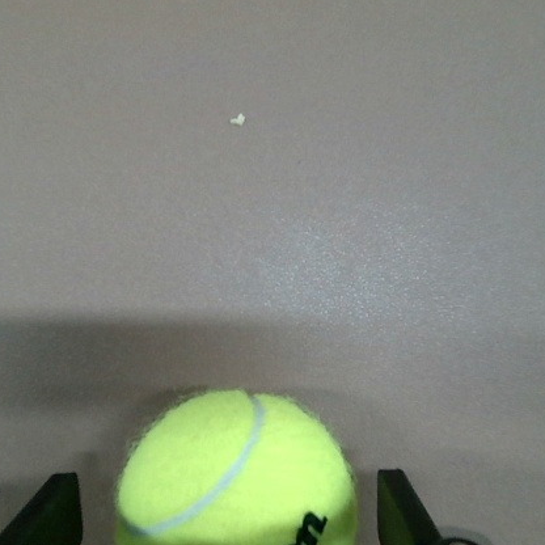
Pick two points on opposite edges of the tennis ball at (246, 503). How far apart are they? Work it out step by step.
Real size ≈ 6.4 cm
Edge pixels: (117, 503), (355, 503)
Apparent size = 355 - 117 = 238 px
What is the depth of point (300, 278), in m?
0.178
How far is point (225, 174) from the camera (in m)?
0.178
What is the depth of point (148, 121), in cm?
17.7
